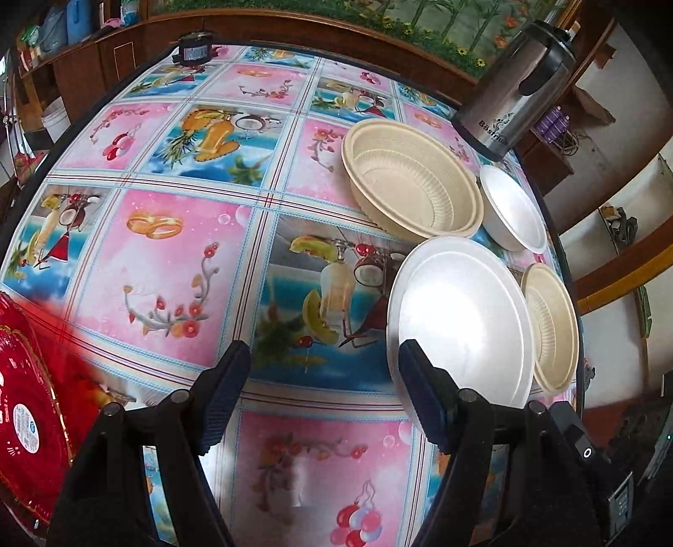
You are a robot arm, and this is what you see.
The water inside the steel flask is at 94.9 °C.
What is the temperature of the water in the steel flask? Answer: 94.9 °C
Now determine: the spot at pixel (x=299, y=60) or the small white foam bowl at pixel (x=512, y=214), which is farther from the camera? Answer: The spot at pixel (x=299, y=60) is further.
Is it the table at pixel (x=176, y=261) or the spot at pixel (x=243, y=120) that's farther from the camera? Answer: I'd go with the spot at pixel (x=243, y=120).
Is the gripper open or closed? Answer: It is open.
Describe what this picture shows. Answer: A black two-fingered gripper reaches over a table with a colourful checked cover, where white and beige bowls sit near a tall steel flask and a shiny red item lies at the left.
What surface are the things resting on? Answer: A table with a patterned cloth.
